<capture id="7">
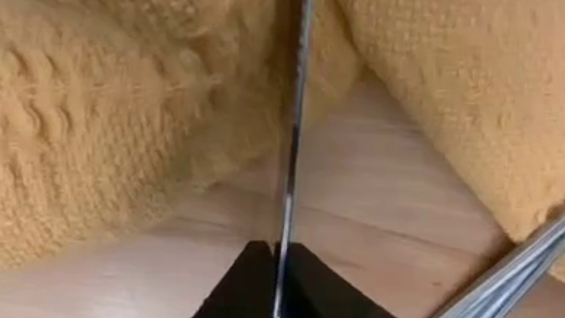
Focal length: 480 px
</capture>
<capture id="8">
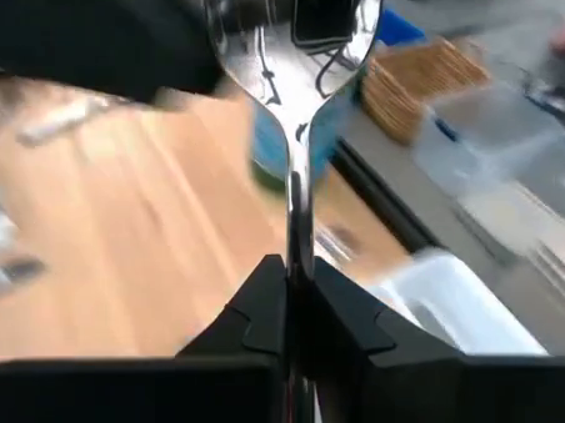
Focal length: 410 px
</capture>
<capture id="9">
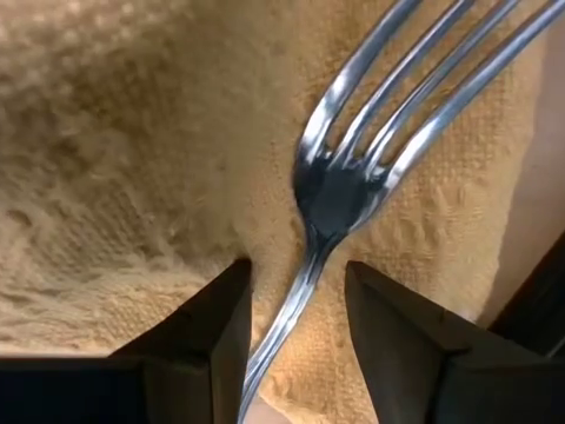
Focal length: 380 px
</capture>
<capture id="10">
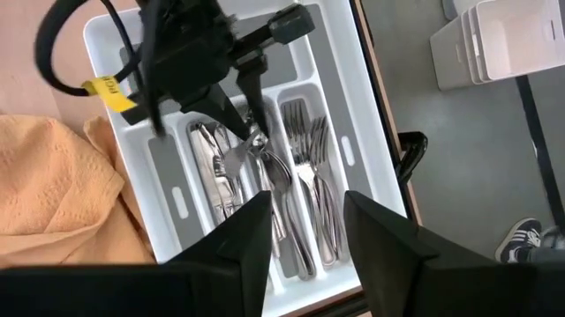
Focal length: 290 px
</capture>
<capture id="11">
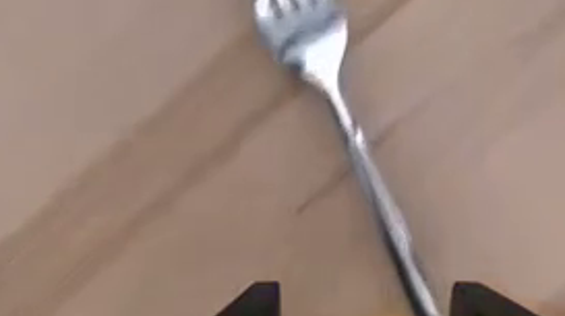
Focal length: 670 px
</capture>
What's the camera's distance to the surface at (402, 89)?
20.2cm.
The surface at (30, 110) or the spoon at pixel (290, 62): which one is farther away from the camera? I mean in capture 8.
The surface at (30, 110).
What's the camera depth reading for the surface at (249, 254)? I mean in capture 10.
6.6cm.
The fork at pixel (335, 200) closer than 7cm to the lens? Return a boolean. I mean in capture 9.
False
